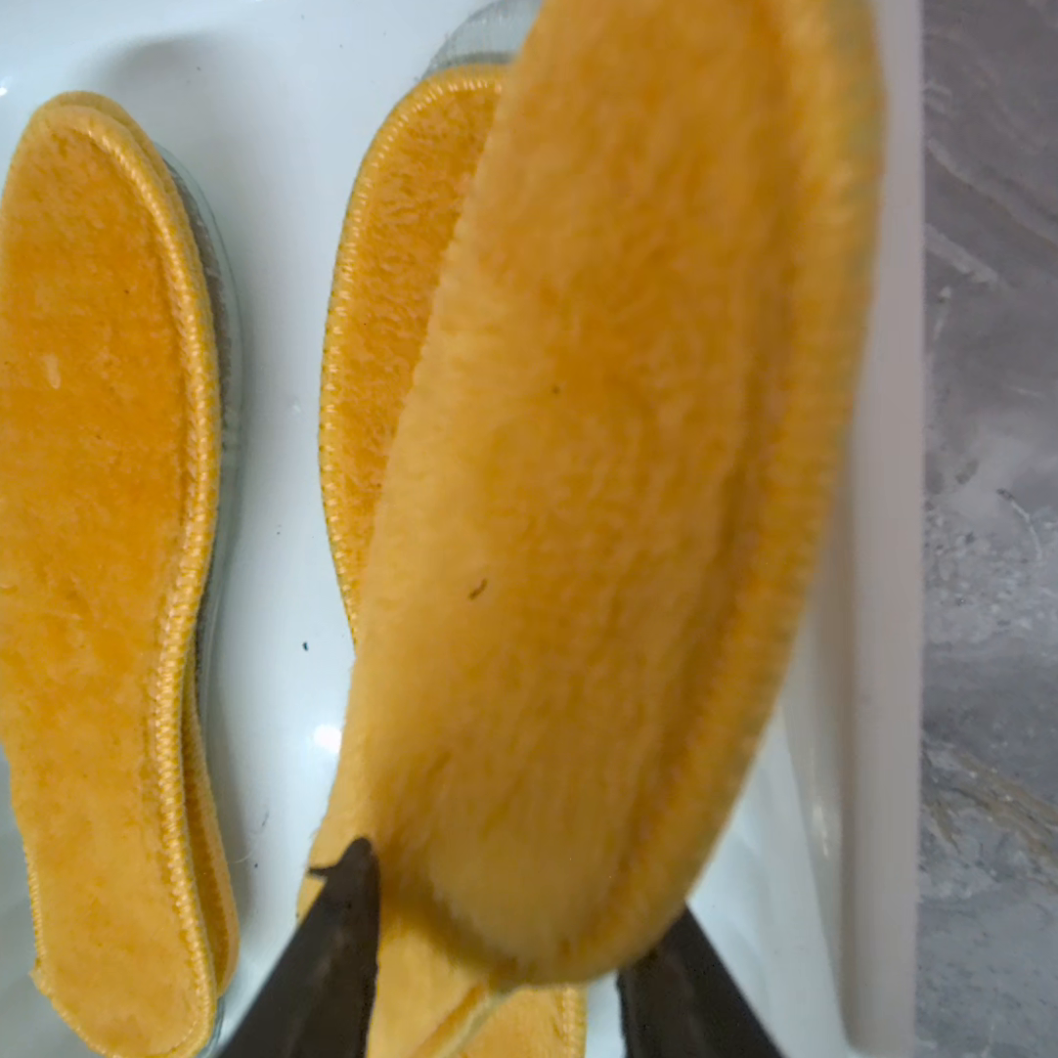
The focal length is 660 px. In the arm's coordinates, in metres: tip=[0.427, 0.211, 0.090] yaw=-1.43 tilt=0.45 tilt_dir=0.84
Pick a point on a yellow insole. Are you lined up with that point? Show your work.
Yellow insole: at (100, 370)
Spot straight below the gripper: (506, 876)
Error right in the picture ≈ -0.116 m
Error up in the picture ≈ 0.072 m
Picture right, in the arm's axes = (cos(yaw), sin(yaw)) = (cos(-1.43), sin(-1.43)) = (0.140, -0.990)
Picture up, in the arm's axes = (-sin(yaw), cos(yaw)) = (0.990, 0.140)
Move = error right × picture right + error up × picture up = -0.116 × (0.140, -0.990) + 0.072 × (0.990, 0.140) = (0.055, 0.125) m
Goal = tip + move = (0.427, 0.211) + (0.055, 0.125) = (0.482, 0.336) m
Length of the move = √(0.055² + 0.125²) = 0.137 m
Lined up (within 0.02 m)? 0.137 ≥ 0.02, so no
